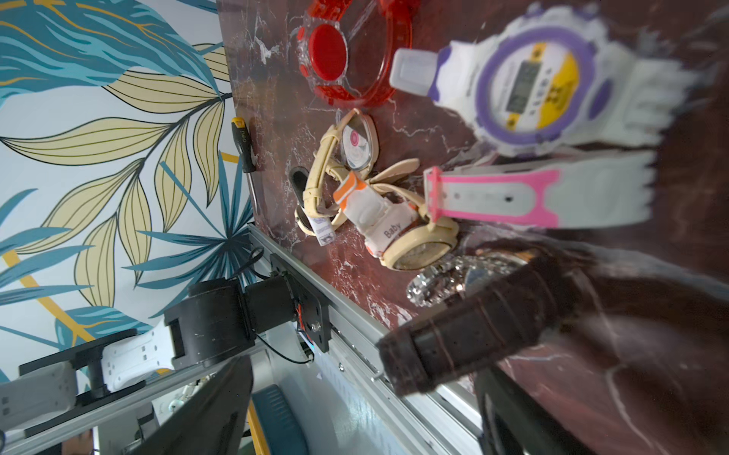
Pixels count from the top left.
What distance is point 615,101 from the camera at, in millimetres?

Maybe 61 mm.

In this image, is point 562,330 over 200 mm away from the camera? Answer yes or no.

No

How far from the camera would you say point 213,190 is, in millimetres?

Looks like 573 mm.

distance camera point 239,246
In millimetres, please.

Approximately 625 mm.

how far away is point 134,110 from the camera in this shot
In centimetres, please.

47.7 cm or so.

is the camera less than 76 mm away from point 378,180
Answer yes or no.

No

